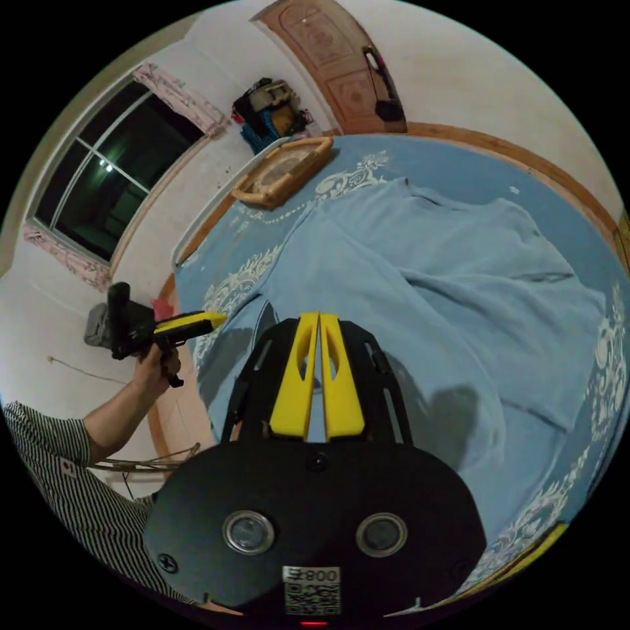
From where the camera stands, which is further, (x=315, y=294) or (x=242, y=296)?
(x=242, y=296)

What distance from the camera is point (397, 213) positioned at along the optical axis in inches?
13.01

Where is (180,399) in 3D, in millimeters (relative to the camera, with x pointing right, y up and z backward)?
(-1401, -792, -1486)

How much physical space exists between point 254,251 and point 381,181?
0.42m

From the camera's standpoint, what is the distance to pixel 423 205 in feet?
1.00

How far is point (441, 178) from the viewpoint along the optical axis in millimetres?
300

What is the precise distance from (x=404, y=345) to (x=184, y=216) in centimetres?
330.4

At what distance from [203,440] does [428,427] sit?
5.618 feet

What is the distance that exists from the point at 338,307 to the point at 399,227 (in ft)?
0.70

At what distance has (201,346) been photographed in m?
0.48

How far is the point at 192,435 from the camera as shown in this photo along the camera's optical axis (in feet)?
4.13

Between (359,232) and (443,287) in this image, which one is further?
(359,232)

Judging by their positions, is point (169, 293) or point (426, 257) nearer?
point (426, 257)

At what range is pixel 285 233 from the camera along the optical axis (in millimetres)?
480

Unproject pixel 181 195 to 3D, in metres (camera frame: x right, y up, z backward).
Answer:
(-2.018, 1.883, -1.896)

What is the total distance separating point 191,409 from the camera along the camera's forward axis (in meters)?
1.36

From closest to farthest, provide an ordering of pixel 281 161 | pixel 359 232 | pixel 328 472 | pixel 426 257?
pixel 328 472
pixel 426 257
pixel 359 232
pixel 281 161

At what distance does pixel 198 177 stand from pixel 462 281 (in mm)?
3349

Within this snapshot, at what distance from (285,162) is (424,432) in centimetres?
96.1

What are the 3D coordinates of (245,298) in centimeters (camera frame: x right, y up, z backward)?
(-18.2, 6.0, -44.2)

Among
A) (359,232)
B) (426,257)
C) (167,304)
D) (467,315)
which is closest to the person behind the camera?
(467,315)

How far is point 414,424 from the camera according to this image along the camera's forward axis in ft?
0.62

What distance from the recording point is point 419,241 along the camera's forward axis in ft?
0.95
